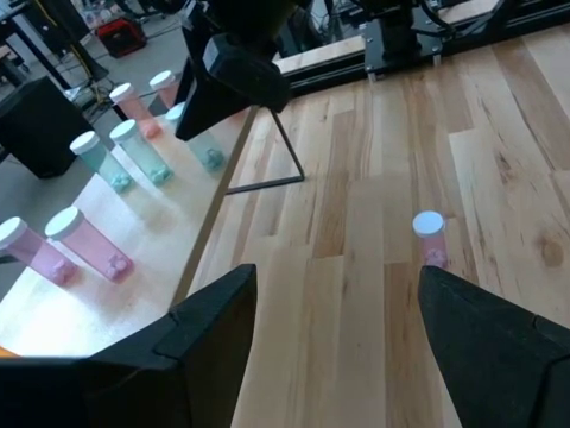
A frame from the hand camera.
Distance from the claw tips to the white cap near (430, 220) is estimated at 25.3 cm.
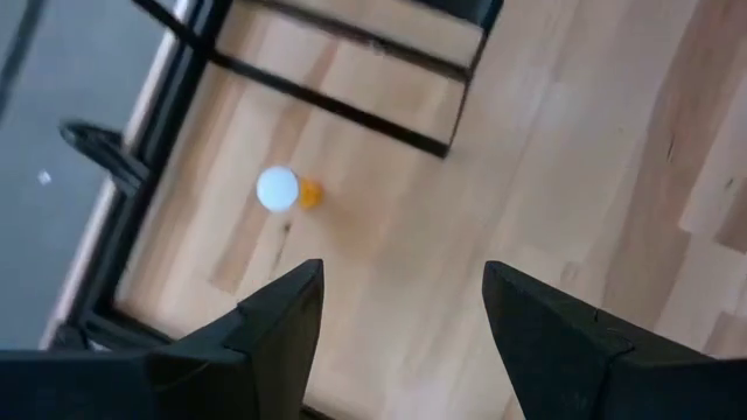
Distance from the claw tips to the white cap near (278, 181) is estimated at 14.1 cm.
